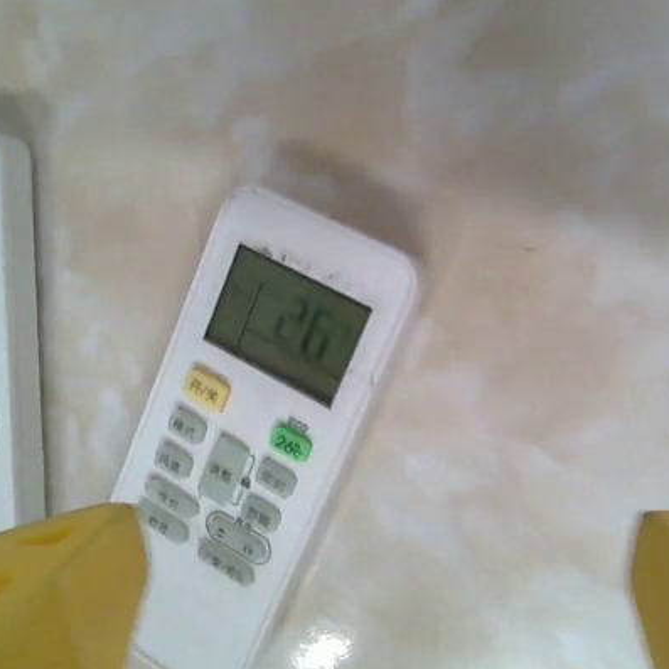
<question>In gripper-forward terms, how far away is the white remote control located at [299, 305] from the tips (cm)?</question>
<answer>About 7.5cm.</answer>
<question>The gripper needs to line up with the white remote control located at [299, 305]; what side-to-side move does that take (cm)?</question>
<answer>Left 2.2cm.</answer>
